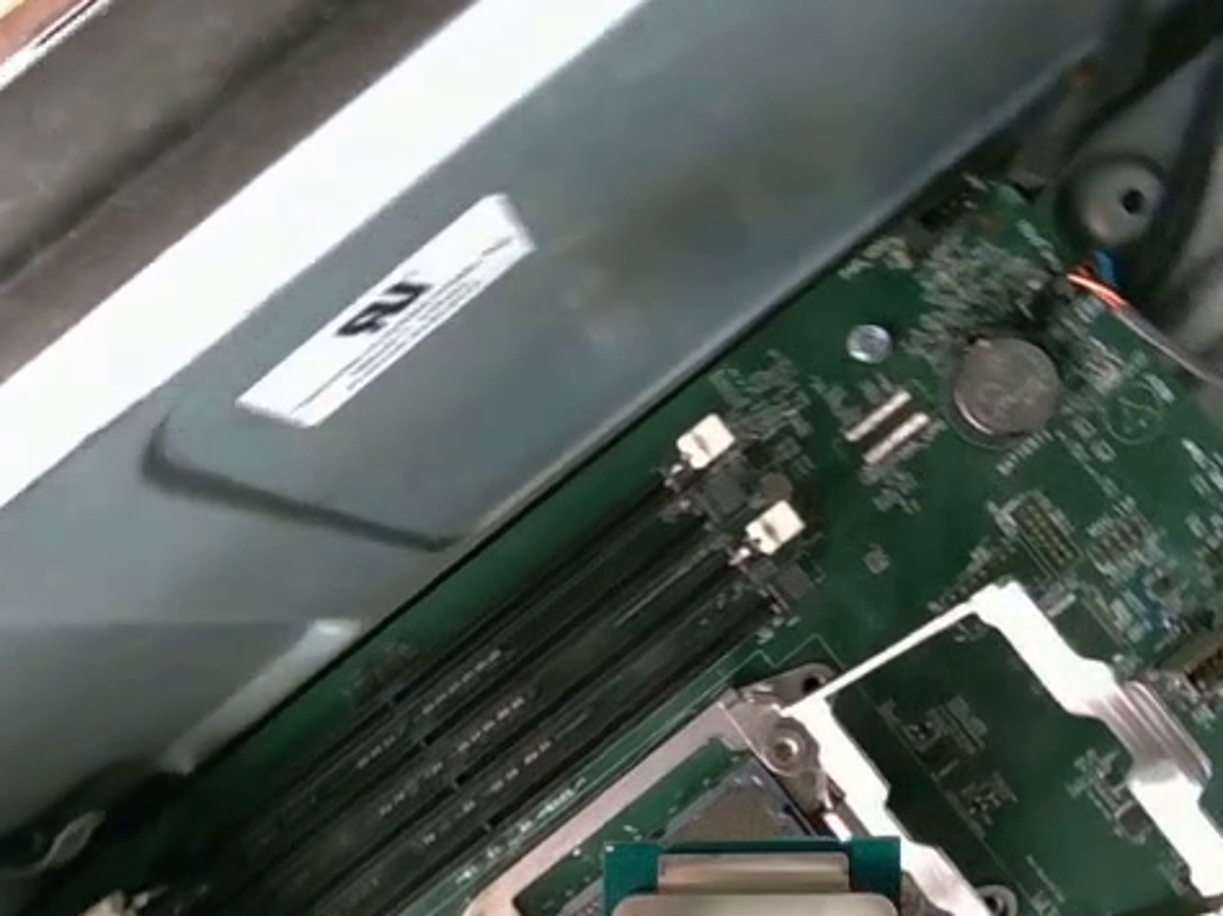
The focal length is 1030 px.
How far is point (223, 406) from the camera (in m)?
0.09
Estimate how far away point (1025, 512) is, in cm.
20.5
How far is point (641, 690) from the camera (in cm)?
20.1
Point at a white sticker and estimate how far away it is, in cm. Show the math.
Position in the image: (476, 248)
Endpoints: (270, 417), (515, 217)
Size in the image = √((515 - 270)² + (417 - 217)²) = 316 px
Actual size ≈ 3.1 cm
Depth = focal length · actual size / size in the image = 1030 · 3.1 / 316 = 10.1 cm
